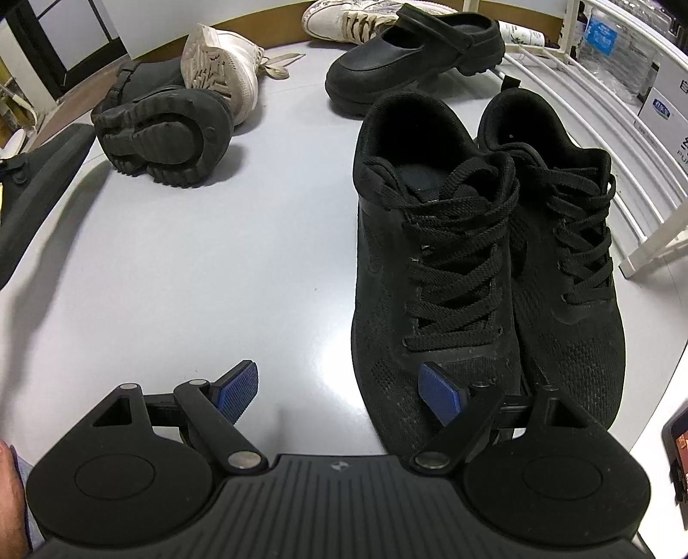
Q1. Estimate the camera's range to the black sneakers at column 486, row 267.
(A) 0.29 metres (B) 0.15 metres
A1. (B) 0.15 metres

Q2. How far is the spot at pixel column 477, row 540 from where the picture was taken, in m? No need to be exact.
A2. 0.03 metres

Q3. Need to know the nearer one: the spot at pixel column 369, row 251 or the spot at pixel column 76, row 327.
(A) the spot at pixel column 76, row 327 (B) the spot at pixel column 369, row 251
A3. (B) the spot at pixel column 369, row 251

Q4. Tell me the distance between the spot at pixel column 275, row 379 and the black sneakers at column 486, row 267.
(A) 0.59 metres (B) 0.17 metres (C) 0.31 metres
A4. (B) 0.17 metres

Q5. How far into the scene is the spot at pixel column 358, row 75, counting from the camera?
(A) 0.30 metres (B) 0.48 metres
A5. (A) 0.30 metres

